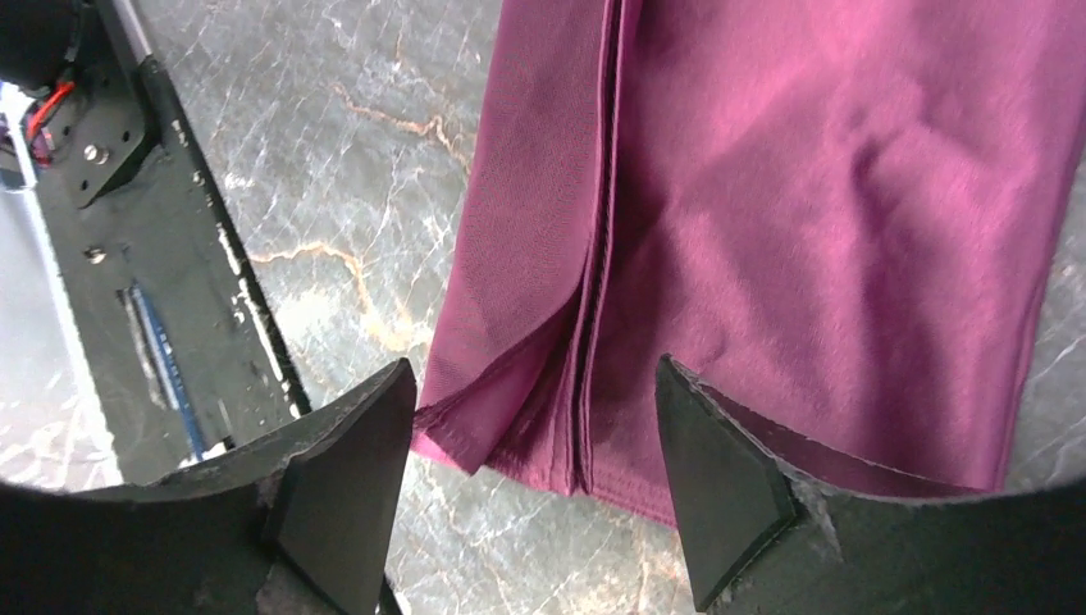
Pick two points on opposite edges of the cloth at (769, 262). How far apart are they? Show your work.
Actual size ~ 16.0 cm
Edge pixels: (453, 262), (1049, 262)
Size in pixels = 1049 - 453 = 596 px
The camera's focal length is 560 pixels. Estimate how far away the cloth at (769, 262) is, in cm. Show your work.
Distance = focal length * actual size / size in pixels = 560 * 16.0 / 596 = 15.0 cm
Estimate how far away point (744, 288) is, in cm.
16.2
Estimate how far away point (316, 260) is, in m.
0.237
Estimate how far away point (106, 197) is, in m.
0.296
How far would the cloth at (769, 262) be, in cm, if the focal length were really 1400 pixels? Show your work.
Distance = focal length * actual size / size in pixels = 1400 * 16.0 / 596 = 37.6 cm
